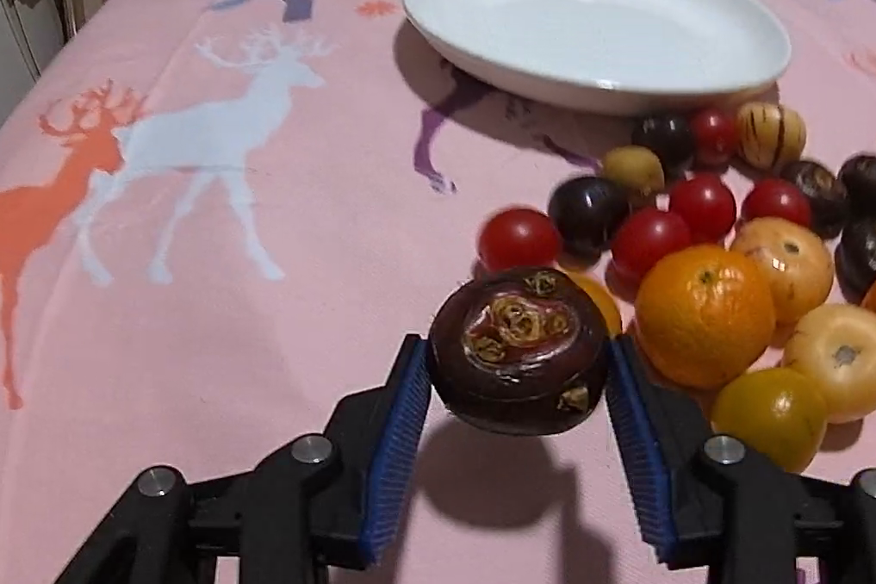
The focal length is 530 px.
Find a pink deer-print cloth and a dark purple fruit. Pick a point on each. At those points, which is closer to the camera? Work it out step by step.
Pink deer-print cloth: pixel (248, 183), depth ≈ 23.0 cm
Dark purple fruit: pixel (521, 342), depth ≈ 11.0 cm
Depths: 11.0 < 23.0
Answer: dark purple fruit
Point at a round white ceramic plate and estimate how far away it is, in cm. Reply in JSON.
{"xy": [598, 27], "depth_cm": 35.1}
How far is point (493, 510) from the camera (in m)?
0.14
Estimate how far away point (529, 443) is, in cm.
15.5
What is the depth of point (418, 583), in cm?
12.0
